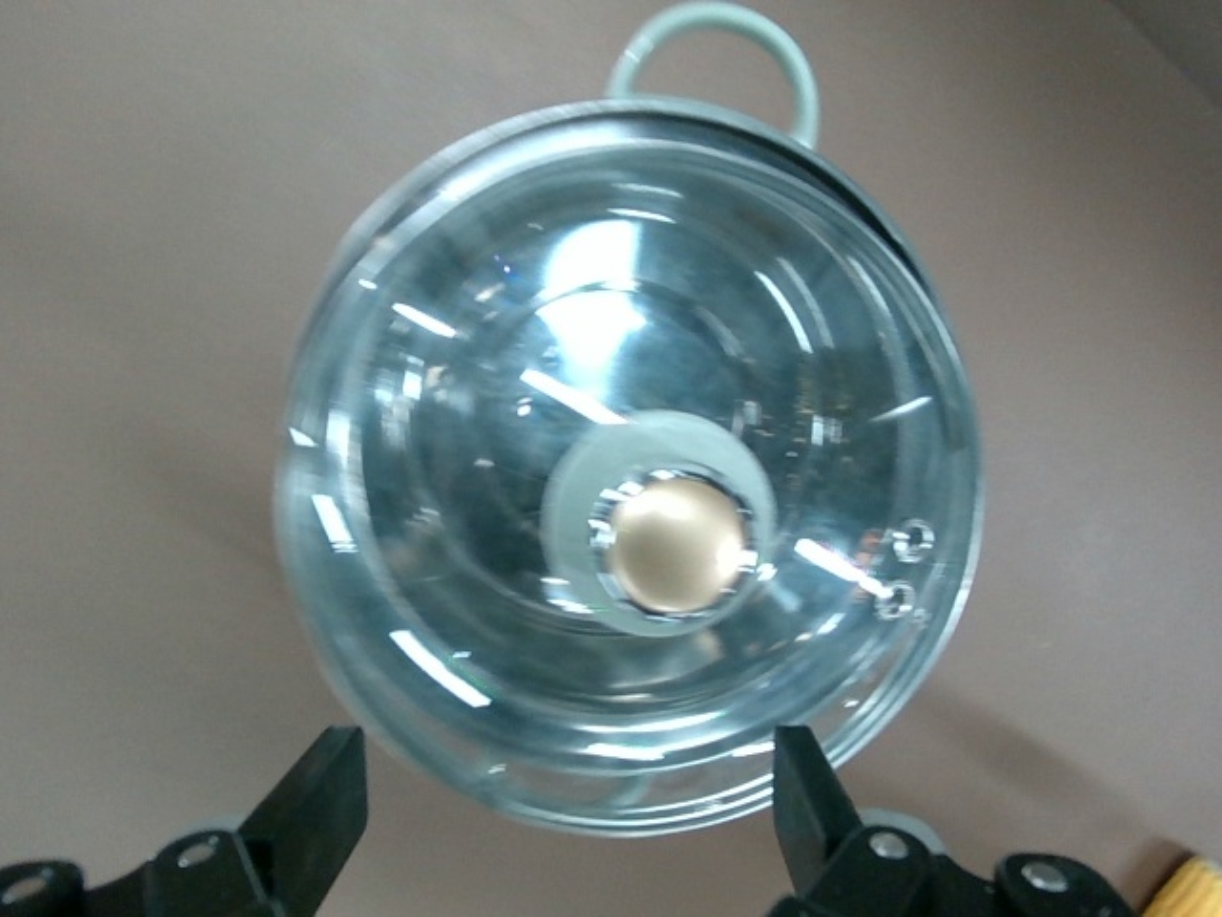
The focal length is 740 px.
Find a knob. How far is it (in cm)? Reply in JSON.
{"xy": [671, 541], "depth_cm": 19.0}
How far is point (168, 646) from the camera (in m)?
0.392
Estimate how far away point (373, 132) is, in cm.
34.9
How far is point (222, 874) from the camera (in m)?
0.100
